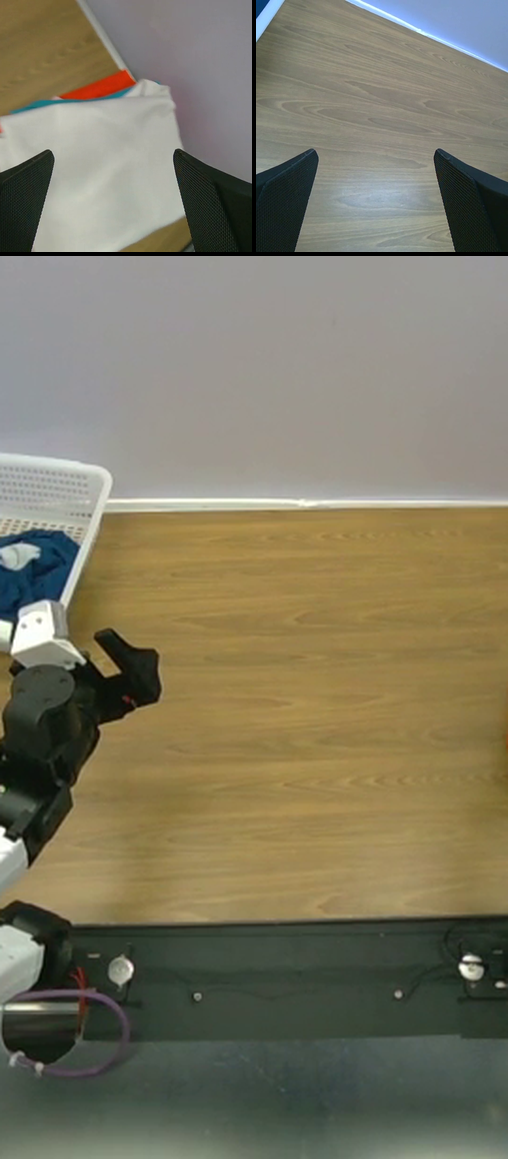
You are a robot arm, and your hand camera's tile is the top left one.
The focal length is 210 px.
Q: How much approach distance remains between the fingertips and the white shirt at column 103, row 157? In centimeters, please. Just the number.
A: 6.3
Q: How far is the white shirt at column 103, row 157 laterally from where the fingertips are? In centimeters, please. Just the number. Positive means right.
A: -1.6
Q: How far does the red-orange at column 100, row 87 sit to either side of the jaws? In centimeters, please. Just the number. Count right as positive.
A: -2.5
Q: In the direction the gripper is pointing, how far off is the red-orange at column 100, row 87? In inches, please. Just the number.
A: 7.3
